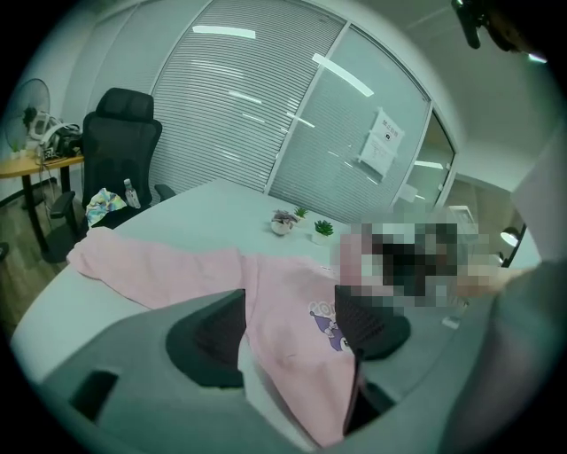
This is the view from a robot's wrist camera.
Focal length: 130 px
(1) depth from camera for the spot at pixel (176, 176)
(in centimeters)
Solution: 75.1
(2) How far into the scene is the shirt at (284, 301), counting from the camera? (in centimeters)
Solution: 20.1
